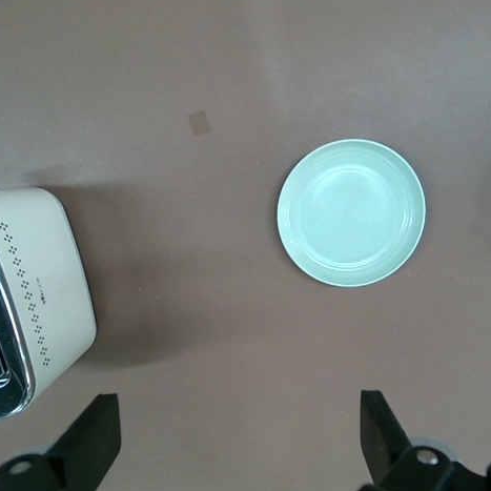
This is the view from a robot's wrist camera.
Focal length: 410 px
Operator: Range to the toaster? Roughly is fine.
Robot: About 42 centimetres
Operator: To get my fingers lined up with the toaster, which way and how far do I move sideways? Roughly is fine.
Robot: 26 centimetres left
